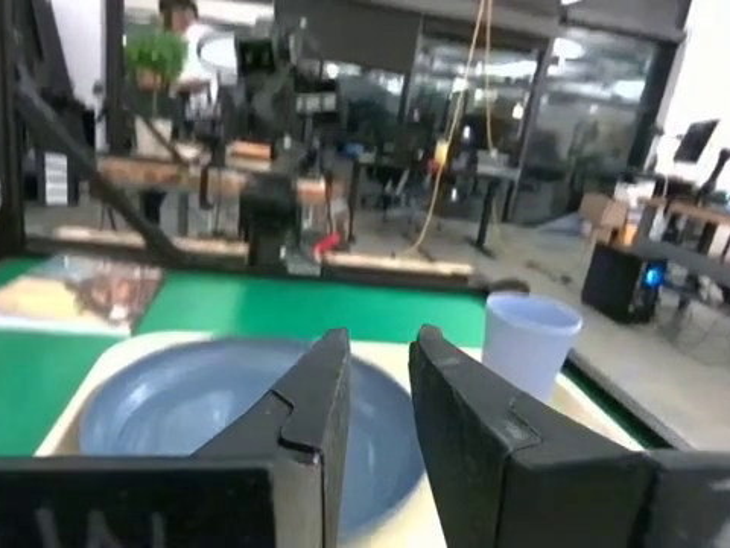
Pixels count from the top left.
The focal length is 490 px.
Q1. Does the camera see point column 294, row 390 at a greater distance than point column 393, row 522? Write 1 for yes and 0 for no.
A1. 0

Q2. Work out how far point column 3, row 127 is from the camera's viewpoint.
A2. about 24.9 in

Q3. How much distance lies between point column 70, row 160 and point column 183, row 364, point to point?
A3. about 16.6 in

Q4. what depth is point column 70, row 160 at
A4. about 26.5 in

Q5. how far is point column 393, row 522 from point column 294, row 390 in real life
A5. about 11.8 in

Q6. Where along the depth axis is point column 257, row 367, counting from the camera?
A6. about 18.4 in

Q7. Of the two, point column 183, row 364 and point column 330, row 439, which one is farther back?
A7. point column 183, row 364

